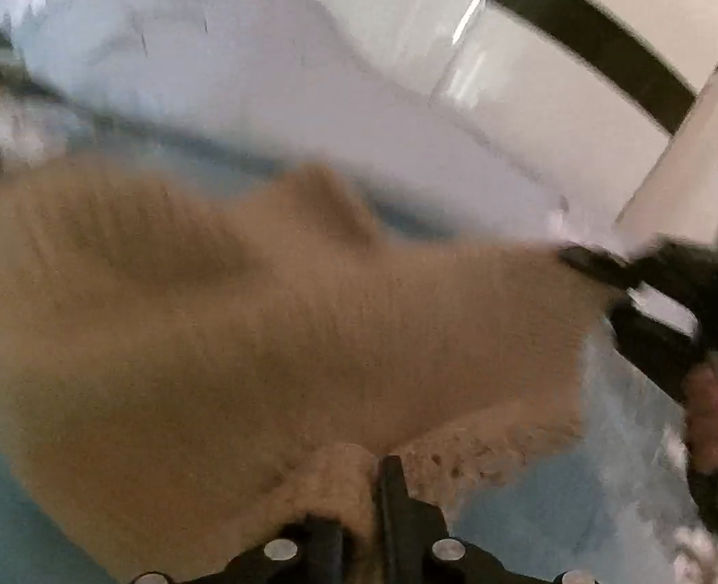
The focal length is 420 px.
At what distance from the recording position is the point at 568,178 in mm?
1632

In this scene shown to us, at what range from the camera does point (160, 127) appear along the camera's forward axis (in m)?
0.424

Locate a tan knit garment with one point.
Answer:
[227,340]

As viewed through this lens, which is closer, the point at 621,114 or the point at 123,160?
the point at 123,160

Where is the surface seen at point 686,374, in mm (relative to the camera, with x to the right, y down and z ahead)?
(169, 35, 167)

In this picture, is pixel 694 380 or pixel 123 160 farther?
pixel 123 160

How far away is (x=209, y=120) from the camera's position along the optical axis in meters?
0.431

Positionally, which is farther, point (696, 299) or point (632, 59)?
point (632, 59)

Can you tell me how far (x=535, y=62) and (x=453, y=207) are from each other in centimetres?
137.0

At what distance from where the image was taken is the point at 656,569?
8.74 inches

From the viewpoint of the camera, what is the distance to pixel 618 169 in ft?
5.151

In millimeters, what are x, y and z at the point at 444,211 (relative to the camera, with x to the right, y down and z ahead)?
(98, -94, 476)

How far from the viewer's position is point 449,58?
143.7cm

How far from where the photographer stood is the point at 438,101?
1.534 m

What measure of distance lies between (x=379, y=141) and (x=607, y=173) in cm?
152.5

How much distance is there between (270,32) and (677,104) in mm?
1699

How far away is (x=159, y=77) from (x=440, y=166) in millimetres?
397

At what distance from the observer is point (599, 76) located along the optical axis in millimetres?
1374
